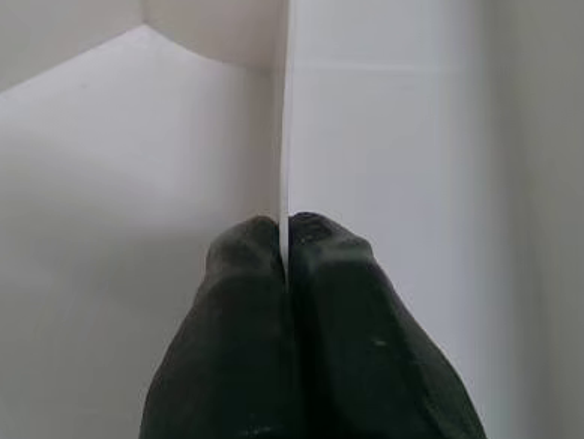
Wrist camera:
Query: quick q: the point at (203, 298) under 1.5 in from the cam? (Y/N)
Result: N.
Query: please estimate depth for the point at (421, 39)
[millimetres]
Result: 160 mm.
